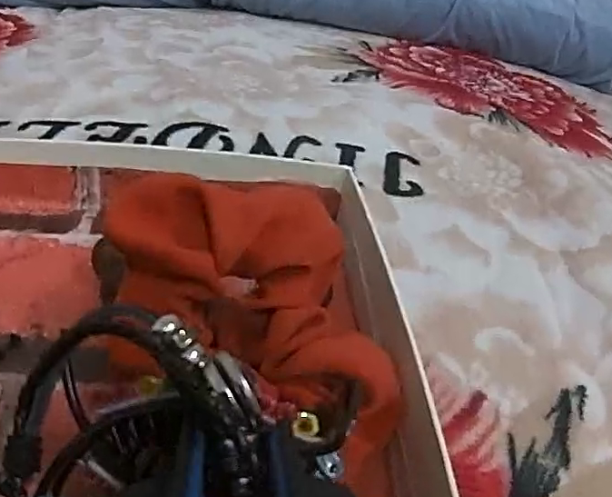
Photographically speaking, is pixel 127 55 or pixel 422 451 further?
pixel 127 55

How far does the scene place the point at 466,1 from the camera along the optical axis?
0.587 meters

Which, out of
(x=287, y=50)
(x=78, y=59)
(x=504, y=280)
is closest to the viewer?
(x=504, y=280)

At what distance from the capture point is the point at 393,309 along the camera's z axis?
18.3cm

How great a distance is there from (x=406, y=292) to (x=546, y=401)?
0.077 m

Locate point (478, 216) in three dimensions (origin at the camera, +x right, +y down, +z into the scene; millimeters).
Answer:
(97, -19, 304)

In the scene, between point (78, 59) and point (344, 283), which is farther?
point (78, 59)

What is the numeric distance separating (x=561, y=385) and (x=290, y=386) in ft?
0.416

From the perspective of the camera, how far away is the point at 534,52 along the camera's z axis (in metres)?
0.613

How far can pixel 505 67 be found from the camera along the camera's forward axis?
2.005 feet

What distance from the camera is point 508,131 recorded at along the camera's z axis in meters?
0.404

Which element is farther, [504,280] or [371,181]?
[371,181]

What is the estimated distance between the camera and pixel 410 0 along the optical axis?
0.586m

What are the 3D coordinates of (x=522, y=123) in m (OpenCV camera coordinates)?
(0.184, -0.107, 0.441)

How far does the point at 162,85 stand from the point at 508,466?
0.333 metres

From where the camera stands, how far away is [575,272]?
0.274m

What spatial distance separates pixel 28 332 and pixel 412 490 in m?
0.138

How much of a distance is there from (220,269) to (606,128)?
1.635ft

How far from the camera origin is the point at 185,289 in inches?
6.22

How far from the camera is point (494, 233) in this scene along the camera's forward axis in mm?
293

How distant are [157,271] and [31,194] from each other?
12.4cm

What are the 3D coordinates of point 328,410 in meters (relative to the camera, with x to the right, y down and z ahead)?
(0.006, 0.042, 0.143)

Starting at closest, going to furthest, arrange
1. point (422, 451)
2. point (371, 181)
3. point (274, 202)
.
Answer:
point (422, 451) < point (274, 202) < point (371, 181)
